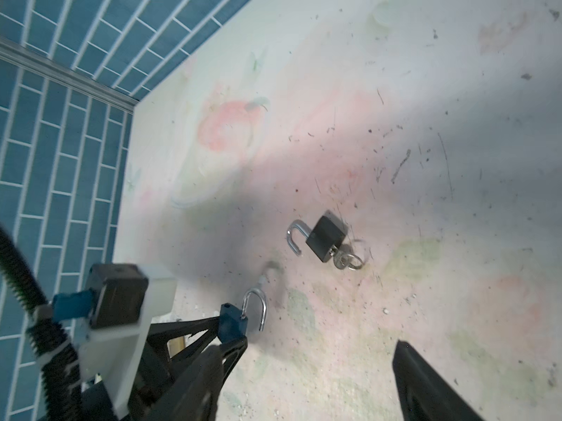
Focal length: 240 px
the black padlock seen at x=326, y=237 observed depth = 217 mm.
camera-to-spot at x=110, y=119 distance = 750 mm.
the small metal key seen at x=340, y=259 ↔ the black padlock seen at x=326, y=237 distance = 23 mm.
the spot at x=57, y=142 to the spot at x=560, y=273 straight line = 920 mm.
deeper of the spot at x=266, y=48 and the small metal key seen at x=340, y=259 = The spot at x=266, y=48.
